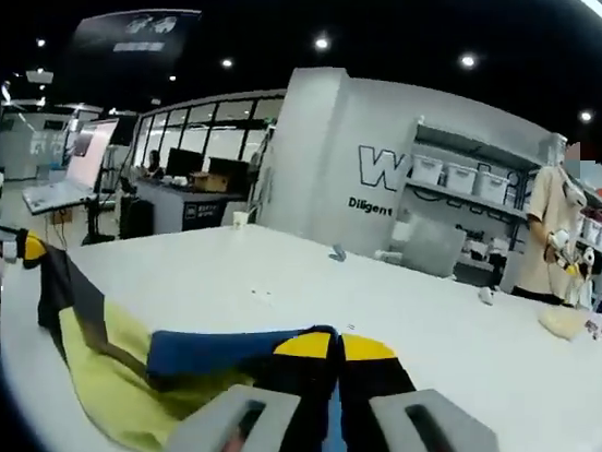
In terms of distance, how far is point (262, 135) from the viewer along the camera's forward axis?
3671mm

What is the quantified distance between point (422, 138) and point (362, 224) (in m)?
1.218

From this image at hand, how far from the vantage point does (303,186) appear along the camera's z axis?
264.6 cm

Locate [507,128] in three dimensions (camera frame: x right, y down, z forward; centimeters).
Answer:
(246.5, -123.3, 176.7)

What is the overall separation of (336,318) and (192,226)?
2.209 metres

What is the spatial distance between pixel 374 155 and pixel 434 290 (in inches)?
85.33

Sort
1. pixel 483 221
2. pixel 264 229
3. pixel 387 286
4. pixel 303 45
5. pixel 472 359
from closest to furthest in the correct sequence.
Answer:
pixel 472 359
pixel 387 286
pixel 264 229
pixel 483 221
pixel 303 45

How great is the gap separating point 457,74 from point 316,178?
91.12 inches

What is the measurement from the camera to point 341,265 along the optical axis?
2.703 ft

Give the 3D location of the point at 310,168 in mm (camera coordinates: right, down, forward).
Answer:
(100, -658, 2598)

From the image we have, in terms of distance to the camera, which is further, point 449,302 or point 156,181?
point 156,181

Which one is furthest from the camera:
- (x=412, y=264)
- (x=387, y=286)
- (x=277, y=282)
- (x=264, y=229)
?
(x=412, y=264)

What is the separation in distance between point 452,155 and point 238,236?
245.7cm

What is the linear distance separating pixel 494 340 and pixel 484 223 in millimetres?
2314

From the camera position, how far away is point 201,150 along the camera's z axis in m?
4.308

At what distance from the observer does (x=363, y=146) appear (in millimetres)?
2582

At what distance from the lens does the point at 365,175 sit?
2.597 meters

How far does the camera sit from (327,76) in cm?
243.6

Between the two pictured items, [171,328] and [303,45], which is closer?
[171,328]

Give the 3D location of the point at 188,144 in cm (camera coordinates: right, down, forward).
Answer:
(-256.5, -179.1, 449.8)

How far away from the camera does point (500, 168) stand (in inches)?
74.44

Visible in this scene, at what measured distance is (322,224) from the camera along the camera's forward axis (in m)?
2.850

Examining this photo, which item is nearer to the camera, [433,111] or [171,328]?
[171,328]
